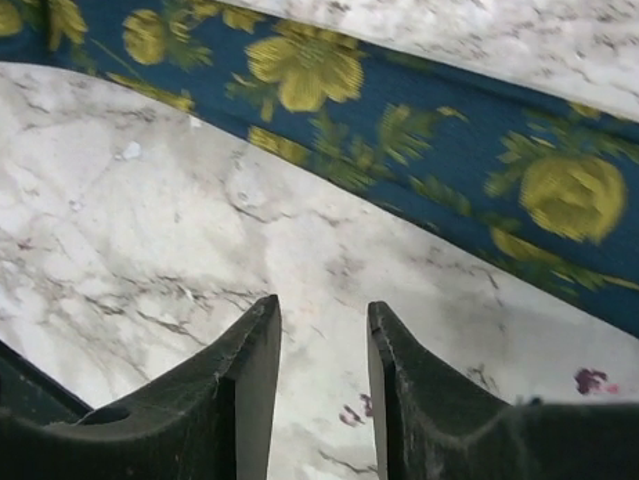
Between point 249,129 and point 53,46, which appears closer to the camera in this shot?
point 249,129

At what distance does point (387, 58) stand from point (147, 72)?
10.4 cm

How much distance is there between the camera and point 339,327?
20.4 cm

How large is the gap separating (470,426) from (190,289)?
0.194 metres

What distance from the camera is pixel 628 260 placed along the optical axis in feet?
0.462

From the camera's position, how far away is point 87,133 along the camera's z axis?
26.0cm

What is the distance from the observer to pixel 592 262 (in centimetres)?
14.6

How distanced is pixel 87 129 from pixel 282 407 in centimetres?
15.7

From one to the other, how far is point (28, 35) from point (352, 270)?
16.6 centimetres

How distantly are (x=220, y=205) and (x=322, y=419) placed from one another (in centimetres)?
9.6

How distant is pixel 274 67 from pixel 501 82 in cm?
7.7

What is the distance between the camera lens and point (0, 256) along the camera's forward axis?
1.075 ft

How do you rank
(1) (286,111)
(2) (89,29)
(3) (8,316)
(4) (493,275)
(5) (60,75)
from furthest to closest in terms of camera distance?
1. (3) (8,316)
2. (5) (60,75)
3. (2) (89,29)
4. (1) (286,111)
5. (4) (493,275)

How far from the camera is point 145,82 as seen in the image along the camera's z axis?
223 mm

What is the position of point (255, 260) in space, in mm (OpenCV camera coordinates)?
(-26, 8, 220)

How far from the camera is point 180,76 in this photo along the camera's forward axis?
0.696 feet

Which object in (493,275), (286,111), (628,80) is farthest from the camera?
(286,111)

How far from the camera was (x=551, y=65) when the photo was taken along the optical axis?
0.147 m

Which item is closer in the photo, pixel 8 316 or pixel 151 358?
pixel 151 358

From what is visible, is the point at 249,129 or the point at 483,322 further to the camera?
the point at 249,129

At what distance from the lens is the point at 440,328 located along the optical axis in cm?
18.1

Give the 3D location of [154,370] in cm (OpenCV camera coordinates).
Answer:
(-8.1, 6.4, 27.0)

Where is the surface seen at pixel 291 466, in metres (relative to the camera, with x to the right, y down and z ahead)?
(-0.012, 0.098, 0.233)
